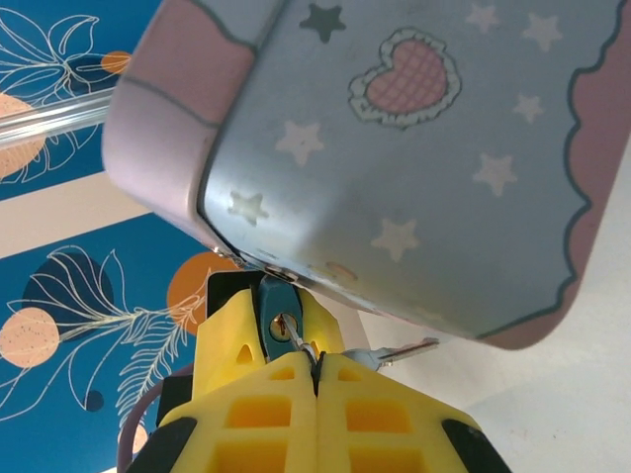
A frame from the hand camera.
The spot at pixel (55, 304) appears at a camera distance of 27.1 inches.
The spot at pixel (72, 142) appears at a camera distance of 29.3 inches.
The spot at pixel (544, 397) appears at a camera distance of 8.2 inches.
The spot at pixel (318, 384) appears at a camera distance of 3.0 inches.
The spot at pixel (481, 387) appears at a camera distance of 11.1 inches.
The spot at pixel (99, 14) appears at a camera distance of 22.6 inches.
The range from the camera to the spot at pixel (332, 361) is 3.4 inches.
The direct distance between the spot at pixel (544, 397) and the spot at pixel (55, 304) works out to 30.0 inches.
